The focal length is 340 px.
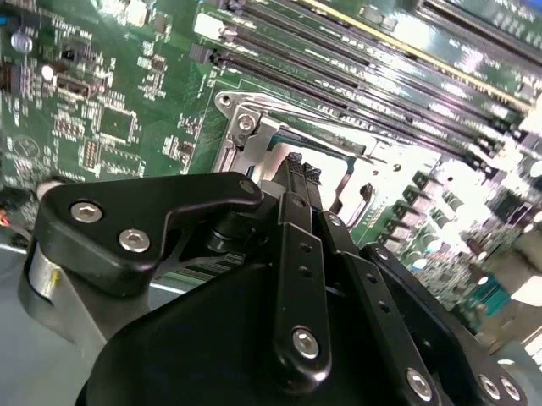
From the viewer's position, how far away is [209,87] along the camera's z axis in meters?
0.152

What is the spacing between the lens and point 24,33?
0.139 m

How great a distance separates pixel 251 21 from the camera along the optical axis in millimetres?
135

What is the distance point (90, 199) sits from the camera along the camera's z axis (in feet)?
0.247

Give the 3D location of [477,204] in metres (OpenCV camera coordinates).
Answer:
(0.118, 0.002, 0.189)

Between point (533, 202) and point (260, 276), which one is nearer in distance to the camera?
point (260, 276)

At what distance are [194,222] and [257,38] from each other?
8.6cm

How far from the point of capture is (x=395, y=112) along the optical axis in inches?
6.24

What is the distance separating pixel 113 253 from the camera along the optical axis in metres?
0.066

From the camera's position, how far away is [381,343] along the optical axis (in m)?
0.070

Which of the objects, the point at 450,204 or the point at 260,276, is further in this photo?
the point at 450,204

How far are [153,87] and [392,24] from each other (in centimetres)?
10.7

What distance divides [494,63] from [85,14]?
176 mm

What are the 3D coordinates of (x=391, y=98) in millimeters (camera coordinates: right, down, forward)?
(56, -47, 154)

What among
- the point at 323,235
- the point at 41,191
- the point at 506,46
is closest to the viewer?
the point at 323,235

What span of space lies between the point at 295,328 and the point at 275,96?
11.5 cm

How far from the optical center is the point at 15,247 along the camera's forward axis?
187mm

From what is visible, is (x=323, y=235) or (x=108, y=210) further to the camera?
(x=323, y=235)

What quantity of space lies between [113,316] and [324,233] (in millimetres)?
71

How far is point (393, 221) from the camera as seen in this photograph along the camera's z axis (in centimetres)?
19.2

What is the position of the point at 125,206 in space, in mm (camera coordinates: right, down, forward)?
(-34, 1, 79)

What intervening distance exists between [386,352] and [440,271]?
171 mm

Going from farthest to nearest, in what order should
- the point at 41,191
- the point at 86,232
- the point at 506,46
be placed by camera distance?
1. the point at 41,191
2. the point at 506,46
3. the point at 86,232
